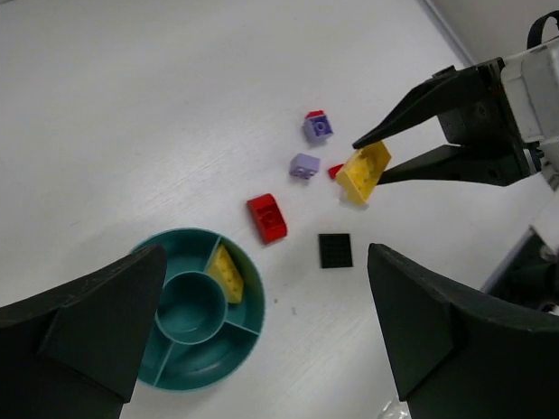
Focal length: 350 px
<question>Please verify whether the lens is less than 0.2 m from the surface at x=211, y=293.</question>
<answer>no</answer>
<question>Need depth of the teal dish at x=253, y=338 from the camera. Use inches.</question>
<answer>13.5 in</answer>
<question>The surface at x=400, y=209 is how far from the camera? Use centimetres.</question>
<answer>54.7 cm</answer>
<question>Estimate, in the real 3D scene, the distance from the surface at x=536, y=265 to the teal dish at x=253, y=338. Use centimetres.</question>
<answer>49.3 cm</answer>
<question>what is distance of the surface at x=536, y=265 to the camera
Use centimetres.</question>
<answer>56.3 cm</answer>
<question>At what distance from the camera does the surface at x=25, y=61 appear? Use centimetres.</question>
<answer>41.4 cm</answer>
